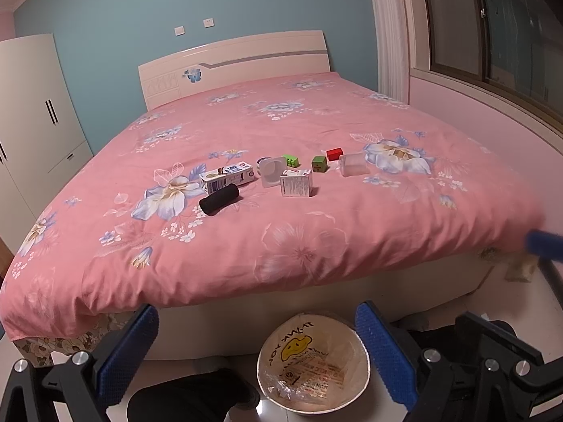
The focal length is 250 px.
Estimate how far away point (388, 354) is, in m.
0.077
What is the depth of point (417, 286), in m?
0.603
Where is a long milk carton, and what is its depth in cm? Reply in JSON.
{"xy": [227, 177], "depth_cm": 53.4}
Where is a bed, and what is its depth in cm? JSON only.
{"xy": [297, 251], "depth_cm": 37.9}
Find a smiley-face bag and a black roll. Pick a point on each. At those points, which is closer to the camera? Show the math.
Smiley-face bag: at (315, 366), depth ≈ 69.3 cm
Black roll: at (219, 200), depth ≈ 48.6 cm
Compare the depths: 48.6 < 69.3
Closer: black roll
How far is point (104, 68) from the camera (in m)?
1.674
